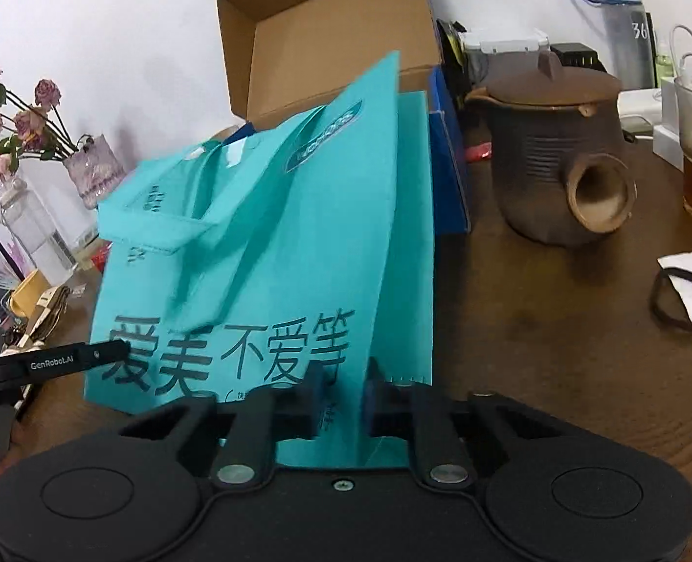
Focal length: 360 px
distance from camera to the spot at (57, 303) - 47.9 cm.
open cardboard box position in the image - (326, 31)
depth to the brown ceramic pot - 15.8 cm.
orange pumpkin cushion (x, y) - Not found.
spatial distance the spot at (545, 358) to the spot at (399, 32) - 40.4 cm.
